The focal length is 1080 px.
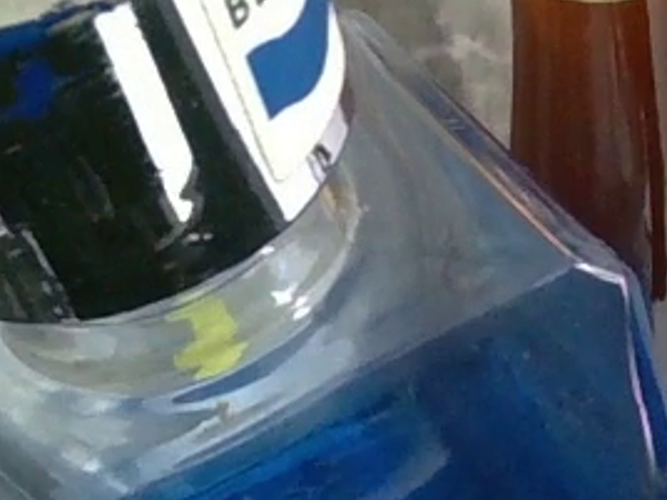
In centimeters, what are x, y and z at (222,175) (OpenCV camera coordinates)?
(-0.8, -0.5, 8.1)

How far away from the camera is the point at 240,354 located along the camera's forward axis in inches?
3.61

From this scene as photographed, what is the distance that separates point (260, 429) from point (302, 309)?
0.011m

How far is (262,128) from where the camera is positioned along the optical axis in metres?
0.082

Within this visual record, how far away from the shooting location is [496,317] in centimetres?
9.8

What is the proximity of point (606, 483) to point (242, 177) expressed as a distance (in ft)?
0.150

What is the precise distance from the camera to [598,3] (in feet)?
0.431

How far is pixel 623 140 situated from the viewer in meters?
0.144

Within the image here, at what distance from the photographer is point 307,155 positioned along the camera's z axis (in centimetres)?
8.7

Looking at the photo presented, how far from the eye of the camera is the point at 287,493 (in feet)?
0.298

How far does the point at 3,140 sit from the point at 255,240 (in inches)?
0.83

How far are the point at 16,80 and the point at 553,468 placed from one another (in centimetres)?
5.7

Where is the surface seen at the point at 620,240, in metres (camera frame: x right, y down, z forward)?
(0.042, -0.001, 0.155)

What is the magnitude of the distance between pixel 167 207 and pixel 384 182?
0.101 feet

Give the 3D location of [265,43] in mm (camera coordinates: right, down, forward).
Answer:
(-5, -15, 80)

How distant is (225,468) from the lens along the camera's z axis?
0.091m

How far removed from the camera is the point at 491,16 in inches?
7.63
